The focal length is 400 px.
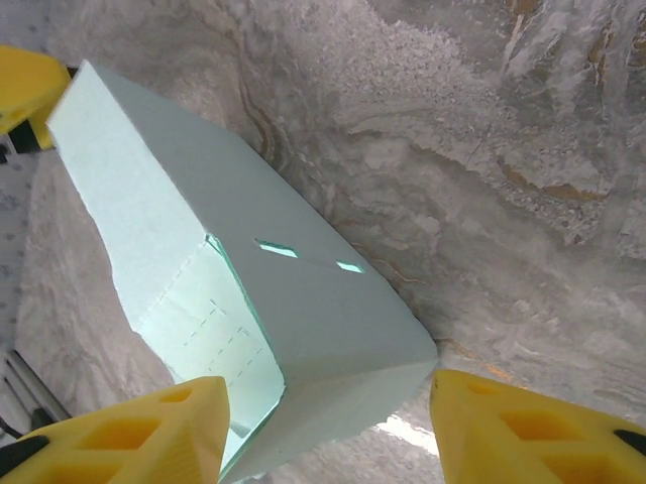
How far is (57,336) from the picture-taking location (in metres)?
0.501

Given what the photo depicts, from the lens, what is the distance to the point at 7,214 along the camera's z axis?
627 millimetres

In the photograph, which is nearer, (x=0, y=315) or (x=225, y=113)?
(x=225, y=113)

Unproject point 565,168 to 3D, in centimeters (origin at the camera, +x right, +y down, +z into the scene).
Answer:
(8.7, -2.7, 14.2)

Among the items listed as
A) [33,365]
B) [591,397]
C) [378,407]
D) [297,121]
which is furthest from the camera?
[33,365]

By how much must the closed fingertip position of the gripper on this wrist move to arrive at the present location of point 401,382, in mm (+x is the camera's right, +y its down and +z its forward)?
(28, 17, 55)

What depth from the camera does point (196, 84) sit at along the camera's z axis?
0.315m

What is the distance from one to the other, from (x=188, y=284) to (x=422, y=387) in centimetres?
11.2

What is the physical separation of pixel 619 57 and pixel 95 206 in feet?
0.649

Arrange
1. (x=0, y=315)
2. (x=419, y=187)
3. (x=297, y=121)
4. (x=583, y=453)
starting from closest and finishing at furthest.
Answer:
(x=583, y=453)
(x=419, y=187)
(x=297, y=121)
(x=0, y=315)

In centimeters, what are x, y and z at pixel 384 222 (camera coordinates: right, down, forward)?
(2.9, -1.0, 19.1)

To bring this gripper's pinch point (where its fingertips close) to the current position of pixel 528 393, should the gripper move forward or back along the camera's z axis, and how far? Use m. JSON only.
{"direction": "back", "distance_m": 0.017}

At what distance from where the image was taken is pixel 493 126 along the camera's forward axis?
160 mm

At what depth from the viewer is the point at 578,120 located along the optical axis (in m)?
0.140

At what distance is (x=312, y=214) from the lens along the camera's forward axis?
0.210m

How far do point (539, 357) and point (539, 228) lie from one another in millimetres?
48

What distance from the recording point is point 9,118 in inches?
7.72

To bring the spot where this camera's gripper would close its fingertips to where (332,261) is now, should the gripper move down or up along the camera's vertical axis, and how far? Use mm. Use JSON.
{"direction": "up", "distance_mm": 27}

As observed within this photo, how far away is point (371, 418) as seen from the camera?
0.539 feet

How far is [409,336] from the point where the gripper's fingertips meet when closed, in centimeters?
7.0

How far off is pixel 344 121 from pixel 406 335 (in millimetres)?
118

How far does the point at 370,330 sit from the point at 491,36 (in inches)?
5.13

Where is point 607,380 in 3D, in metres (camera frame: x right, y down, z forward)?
(0.094, 0.046, 0.130)

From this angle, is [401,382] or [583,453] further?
[401,382]

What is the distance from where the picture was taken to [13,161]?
0.622 metres

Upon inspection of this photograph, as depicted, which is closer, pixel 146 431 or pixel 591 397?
pixel 146 431

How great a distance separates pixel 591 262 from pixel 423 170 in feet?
0.249
